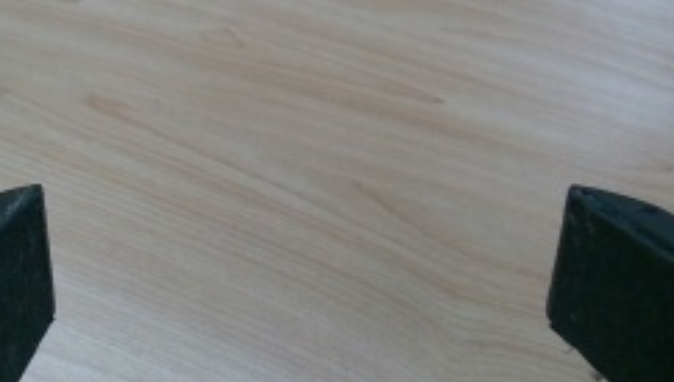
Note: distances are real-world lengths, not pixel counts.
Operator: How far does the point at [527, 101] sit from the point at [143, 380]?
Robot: roughly 19.8 cm
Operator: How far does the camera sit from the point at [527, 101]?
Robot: Around 27.9 cm.
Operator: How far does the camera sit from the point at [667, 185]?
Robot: The camera is 26.6 cm from the point at [667, 185].
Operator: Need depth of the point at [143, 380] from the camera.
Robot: Depth: 18.4 cm.
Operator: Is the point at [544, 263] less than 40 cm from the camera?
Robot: yes
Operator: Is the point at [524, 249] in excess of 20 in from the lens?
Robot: no
